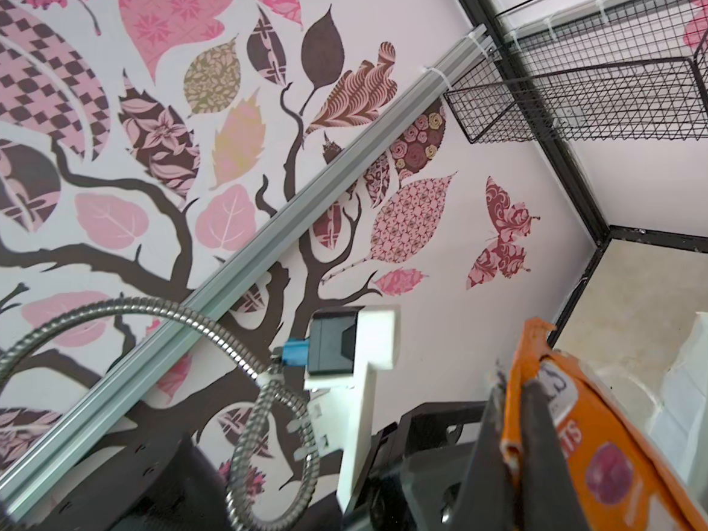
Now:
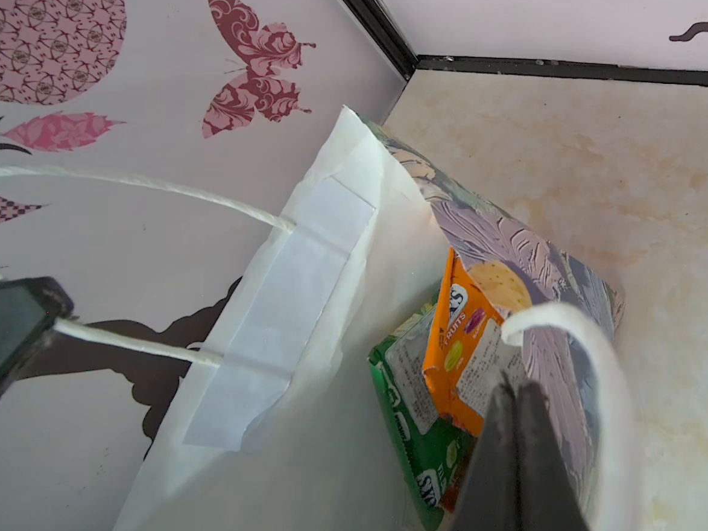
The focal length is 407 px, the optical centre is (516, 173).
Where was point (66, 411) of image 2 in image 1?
hidden
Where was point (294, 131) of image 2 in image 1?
[517, 286]
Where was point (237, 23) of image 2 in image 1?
[498, 204]
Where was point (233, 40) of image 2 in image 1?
[494, 216]
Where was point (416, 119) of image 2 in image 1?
[617, 285]
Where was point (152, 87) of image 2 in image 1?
[447, 251]
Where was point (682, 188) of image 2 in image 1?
out of view
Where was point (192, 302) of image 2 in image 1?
hidden
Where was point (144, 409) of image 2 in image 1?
hidden
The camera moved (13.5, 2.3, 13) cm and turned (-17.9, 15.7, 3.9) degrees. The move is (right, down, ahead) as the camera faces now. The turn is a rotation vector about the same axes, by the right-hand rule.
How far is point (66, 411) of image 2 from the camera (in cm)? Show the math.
In image 1: hidden, so can't triangulate
Estimated depth ≈ 44.1 cm
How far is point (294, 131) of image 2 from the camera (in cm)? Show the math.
In image 1: (517, 286)
Lens distortion: small
Corrected for the turn = (517, 286) rotated by (17.9, -15.7, -3.9) degrees = (407, 161)
Parallax in x = 407 − 294 = 113 px
Pixels from centre = 407 − 516 = -109 px
Depth = (focal length × move right − pixels from centre × move ahead) / parallax = (407 × 13.5 − (-109) × 13) / 113 = (5494.5 − (-1417)) / 113 = 6911.5 / 113 = 61.2 cm
